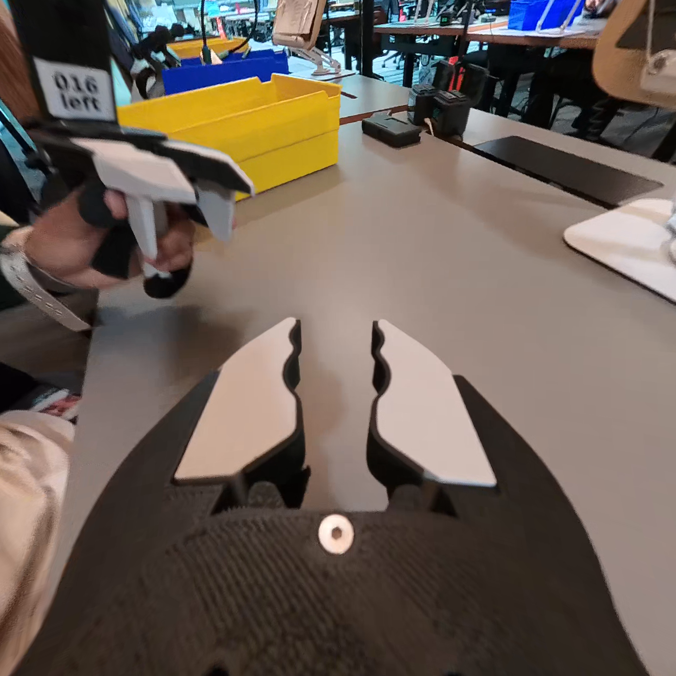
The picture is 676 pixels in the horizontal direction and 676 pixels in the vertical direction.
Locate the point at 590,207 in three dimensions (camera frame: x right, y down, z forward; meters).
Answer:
(0.312, -0.161, 0.350)

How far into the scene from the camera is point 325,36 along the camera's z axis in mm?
3255

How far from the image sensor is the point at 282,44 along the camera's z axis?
3.123 ft

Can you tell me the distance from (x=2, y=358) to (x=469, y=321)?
1663mm

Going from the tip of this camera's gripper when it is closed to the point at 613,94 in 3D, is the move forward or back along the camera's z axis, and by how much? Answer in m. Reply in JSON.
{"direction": "forward", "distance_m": 0.089}

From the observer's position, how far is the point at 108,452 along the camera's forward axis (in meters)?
0.194

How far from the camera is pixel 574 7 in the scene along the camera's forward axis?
128.7 cm

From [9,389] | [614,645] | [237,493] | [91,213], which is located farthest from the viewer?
[9,389]

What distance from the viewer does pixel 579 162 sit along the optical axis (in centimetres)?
43.2

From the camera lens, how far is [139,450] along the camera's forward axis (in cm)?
6.8

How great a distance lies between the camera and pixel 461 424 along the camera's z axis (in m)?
0.077

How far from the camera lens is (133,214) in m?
0.168

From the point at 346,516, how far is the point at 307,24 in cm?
125.6

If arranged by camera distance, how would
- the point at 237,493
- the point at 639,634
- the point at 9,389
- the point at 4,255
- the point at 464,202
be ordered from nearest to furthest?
the point at 237,493 < the point at 639,634 < the point at 4,255 < the point at 9,389 < the point at 464,202

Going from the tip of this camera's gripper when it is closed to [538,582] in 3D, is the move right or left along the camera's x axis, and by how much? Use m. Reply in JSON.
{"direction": "right", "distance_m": 0.032}

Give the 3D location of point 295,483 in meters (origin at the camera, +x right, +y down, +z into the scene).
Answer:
(-0.026, 0.090, 0.174)

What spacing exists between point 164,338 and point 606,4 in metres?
2.739

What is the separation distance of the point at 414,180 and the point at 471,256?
201 mm

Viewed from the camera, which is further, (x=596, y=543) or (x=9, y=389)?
(x=9, y=389)

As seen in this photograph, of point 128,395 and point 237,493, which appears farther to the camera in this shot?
point 128,395

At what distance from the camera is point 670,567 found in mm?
138

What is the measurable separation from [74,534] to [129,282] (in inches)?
9.90

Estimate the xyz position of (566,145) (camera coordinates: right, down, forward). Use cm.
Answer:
(38.5, -32.4, 47.7)

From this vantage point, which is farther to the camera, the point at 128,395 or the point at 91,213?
the point at 128,395

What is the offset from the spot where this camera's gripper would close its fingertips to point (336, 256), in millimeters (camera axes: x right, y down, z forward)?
(-2, -86, 178)

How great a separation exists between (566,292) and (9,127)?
1902 millimetres

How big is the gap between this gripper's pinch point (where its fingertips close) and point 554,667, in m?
0.123
